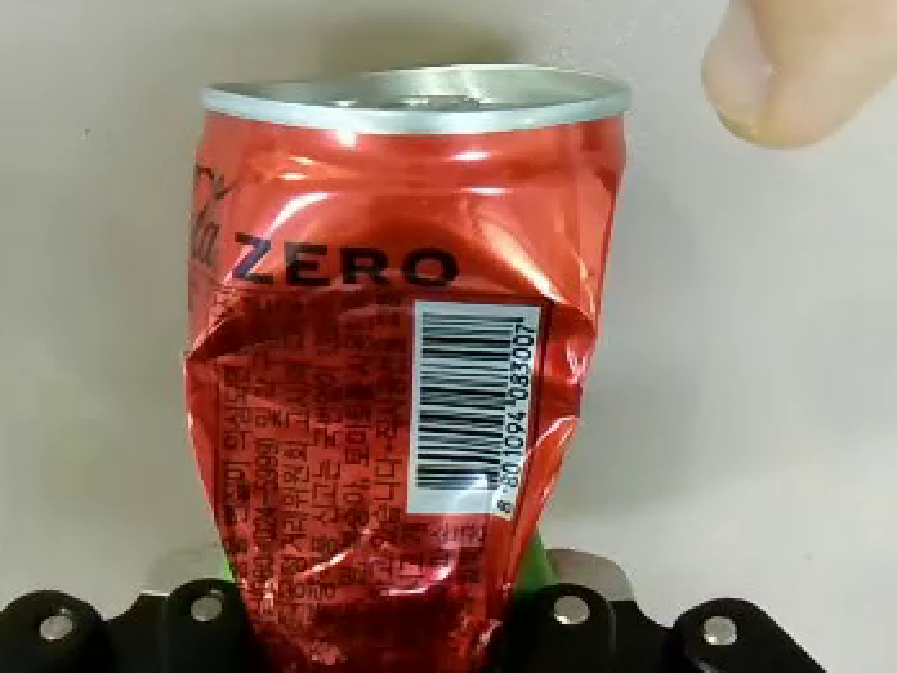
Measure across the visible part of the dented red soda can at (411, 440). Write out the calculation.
Physical size ≈ 4.1 cm
Edges: (187, 412), (563, 459)
Size in pixels = √((563 − 187)² + (459 − 412)²) = 379 px
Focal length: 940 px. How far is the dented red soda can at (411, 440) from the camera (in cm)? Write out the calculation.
Depth = focal length × physical size / size in pixels = 940 × 4.1 / 379 = 10.2 cm
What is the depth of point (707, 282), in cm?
14.5
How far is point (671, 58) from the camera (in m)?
0.133
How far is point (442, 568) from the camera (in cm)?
9.9
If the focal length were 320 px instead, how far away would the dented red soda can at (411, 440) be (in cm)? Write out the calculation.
Depth = focal length × physical size / size in pixels = 320 × 4.1 / 379 = 3.5 cm
